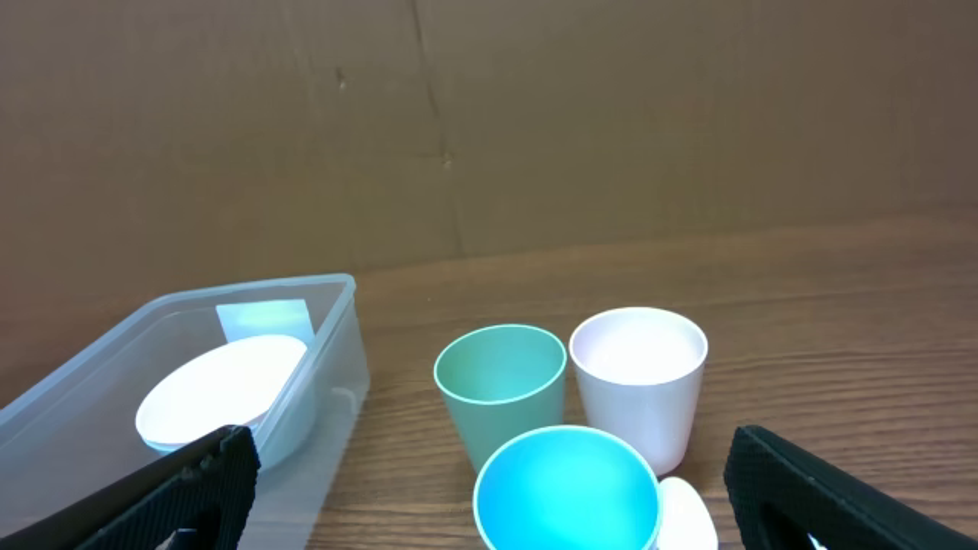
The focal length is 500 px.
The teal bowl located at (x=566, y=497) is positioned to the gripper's right.
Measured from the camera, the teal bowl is 24.2 centimetres away.
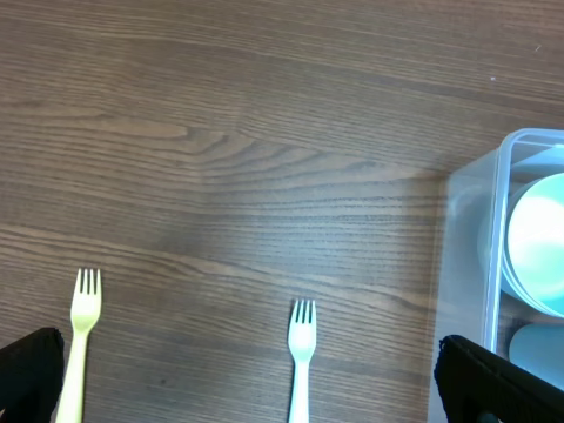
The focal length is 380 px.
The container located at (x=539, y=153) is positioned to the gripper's right.
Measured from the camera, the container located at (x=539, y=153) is 30.6 centimetres away.
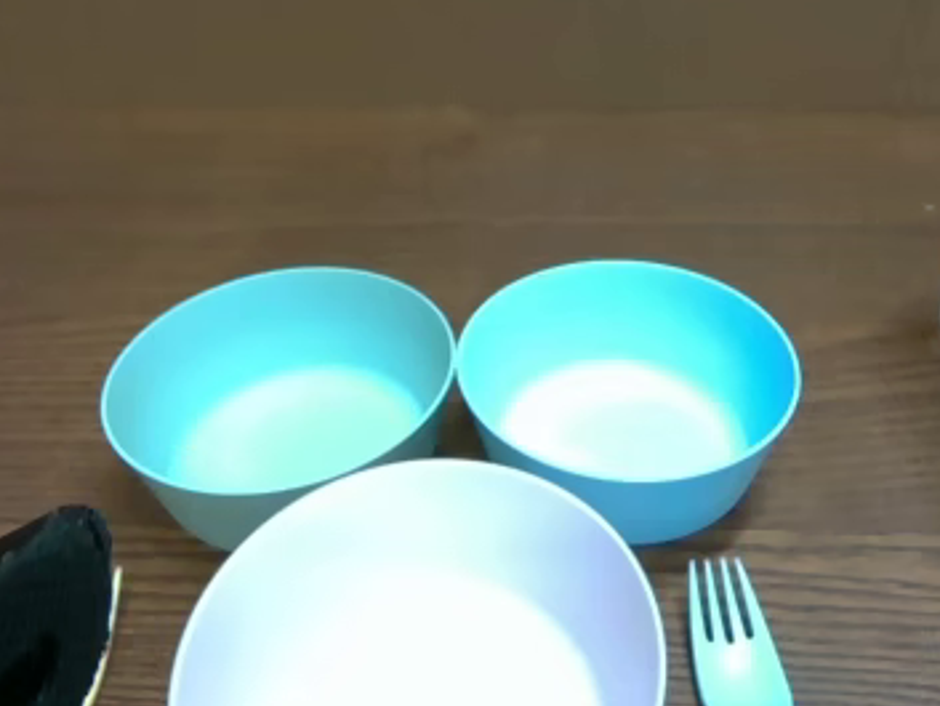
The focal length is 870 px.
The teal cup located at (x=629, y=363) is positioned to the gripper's right.
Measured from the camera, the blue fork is 24.8 centimetres away.
